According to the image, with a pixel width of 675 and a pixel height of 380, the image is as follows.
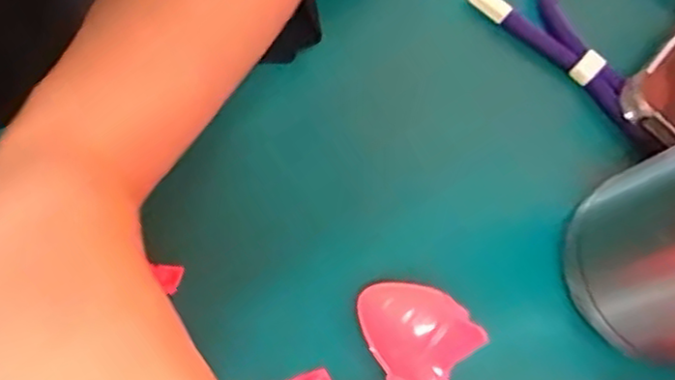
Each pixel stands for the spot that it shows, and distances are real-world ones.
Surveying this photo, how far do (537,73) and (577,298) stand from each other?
0.335 feet

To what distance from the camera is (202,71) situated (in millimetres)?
221

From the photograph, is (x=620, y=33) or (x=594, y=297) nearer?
(x=594, y=297)

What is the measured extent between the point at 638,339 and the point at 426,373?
78 mm

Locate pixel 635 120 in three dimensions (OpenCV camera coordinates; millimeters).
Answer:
(118, -26, 304)

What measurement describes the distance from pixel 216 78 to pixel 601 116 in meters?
0.175

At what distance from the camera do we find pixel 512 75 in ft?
1.044

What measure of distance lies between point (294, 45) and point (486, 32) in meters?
0.092

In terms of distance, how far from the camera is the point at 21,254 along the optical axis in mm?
142

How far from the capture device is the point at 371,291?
250mm

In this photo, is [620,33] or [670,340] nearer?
[670,340]

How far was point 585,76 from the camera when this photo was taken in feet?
1.028

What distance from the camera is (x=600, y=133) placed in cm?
31.4

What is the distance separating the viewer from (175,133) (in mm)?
212

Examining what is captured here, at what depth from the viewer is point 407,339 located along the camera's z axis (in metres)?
0.252

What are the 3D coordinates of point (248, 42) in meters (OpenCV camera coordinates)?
(-0.033, -0.052, 0.237)

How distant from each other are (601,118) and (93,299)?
243 mm

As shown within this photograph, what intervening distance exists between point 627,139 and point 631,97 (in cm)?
1.9

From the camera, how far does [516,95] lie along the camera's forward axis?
12.50 inches

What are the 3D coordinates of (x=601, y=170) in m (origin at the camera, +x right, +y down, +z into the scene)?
(0.109, -0.006, 0.311)
